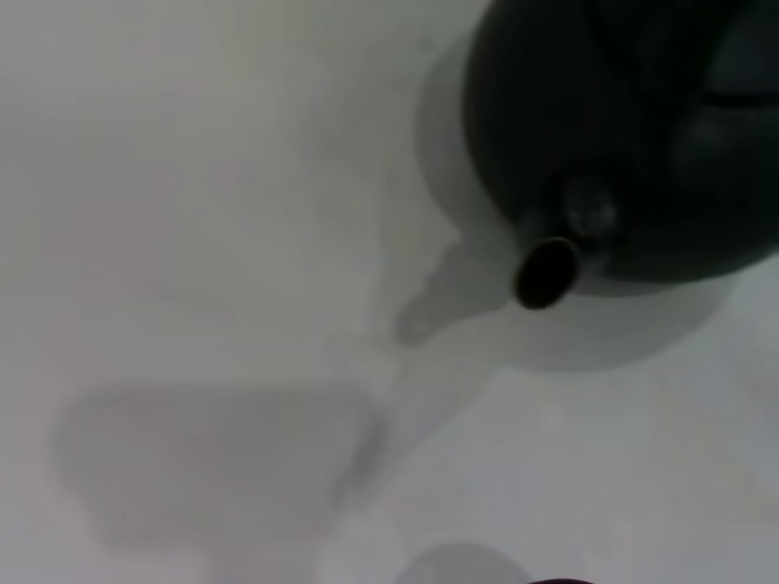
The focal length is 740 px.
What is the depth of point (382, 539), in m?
0.223
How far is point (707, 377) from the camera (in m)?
0.243
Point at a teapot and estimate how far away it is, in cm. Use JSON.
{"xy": [584, 110], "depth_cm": 19.0}
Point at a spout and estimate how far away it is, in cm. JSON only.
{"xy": [544, 271], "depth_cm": 17.5}
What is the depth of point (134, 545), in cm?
22.1
